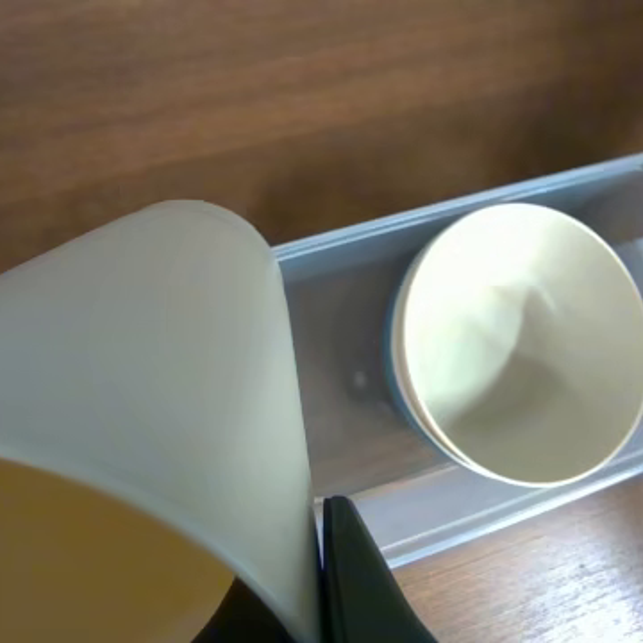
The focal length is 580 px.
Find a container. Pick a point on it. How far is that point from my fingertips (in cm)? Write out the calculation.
Where the fingertips would meet: at (314, 528), depth ≈ 9.5 cm
Container: at (470, 502), depth ≈ 36.8 cm
Ahead = object depth - fingertip depth = 36.8 - 9.5 = 27.3 cm
Right of the fingertips ≈ 9.6 cm
Down from the fingertips ≈ 8.0 cm
Distance = √(ahead² + right² + down²) = √(27.3² + 9.6² + 8.0²) = 30.0 cm
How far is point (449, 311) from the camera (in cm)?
40.2
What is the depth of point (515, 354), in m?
0.408
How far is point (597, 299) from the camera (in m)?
0.379
